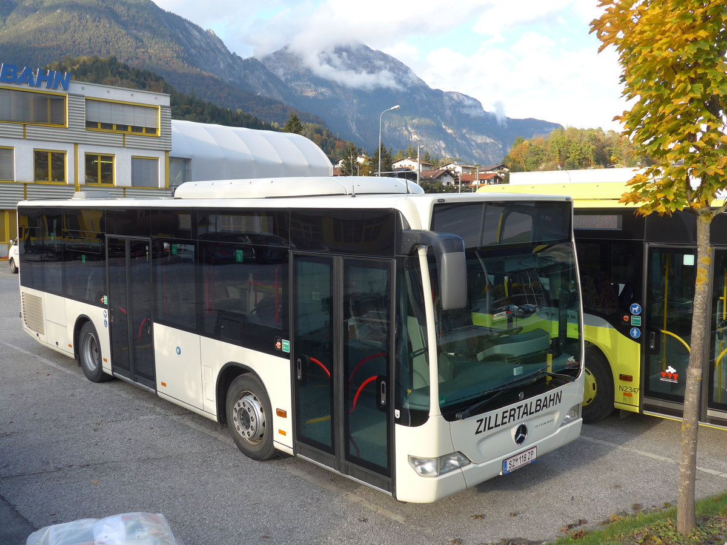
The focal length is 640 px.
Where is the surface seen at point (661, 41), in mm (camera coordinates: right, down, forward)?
(1982, -1536, 4266)

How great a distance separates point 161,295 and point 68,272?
3.06 meters

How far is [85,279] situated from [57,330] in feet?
5.29

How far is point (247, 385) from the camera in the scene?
657cm

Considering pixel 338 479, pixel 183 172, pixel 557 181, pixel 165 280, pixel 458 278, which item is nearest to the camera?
pixel 458 278

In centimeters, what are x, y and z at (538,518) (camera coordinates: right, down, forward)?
(148, 208, 543)

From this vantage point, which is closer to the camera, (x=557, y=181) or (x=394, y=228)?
(x=394, y=228)

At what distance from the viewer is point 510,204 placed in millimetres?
5520

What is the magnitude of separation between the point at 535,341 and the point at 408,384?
145 centimetres

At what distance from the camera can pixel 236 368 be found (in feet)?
22.4

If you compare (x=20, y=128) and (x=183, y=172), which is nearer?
(x=20, y=128)

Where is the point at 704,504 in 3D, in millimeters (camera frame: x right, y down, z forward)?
(2832, 1931, 5336)

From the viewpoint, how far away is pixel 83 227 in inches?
379

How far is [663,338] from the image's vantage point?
723 centimetres

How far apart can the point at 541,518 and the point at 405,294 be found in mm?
2337

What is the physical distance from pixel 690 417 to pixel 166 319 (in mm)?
5721

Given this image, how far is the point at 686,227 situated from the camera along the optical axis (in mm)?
7047

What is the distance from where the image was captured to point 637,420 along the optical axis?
8125 mm

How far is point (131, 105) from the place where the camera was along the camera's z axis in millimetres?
38094

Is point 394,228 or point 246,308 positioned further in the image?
point 246,308

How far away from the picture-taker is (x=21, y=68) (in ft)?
114

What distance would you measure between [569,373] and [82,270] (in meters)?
7.22

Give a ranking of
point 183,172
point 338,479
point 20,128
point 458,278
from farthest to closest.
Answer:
point 183,172 → point 20,128 → point 338,479 → point 458,278
